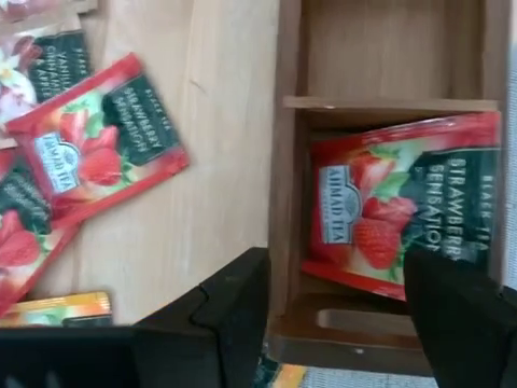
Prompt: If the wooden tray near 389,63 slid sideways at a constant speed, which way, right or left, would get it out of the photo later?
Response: Left.

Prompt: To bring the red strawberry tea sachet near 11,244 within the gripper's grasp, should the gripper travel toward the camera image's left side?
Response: Yes.

